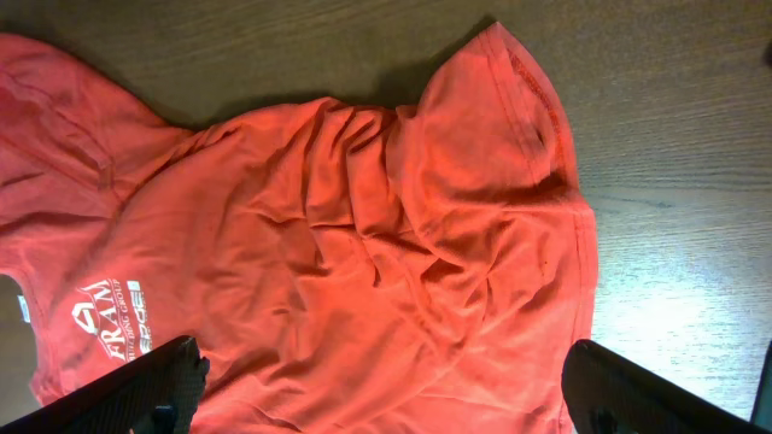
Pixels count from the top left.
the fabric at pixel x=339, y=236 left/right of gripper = left
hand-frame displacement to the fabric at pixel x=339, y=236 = 1.4 inches to the left; 3.0 inches down; 8.2 inches forward
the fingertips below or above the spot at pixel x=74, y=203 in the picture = below
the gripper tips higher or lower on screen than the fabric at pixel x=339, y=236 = lower
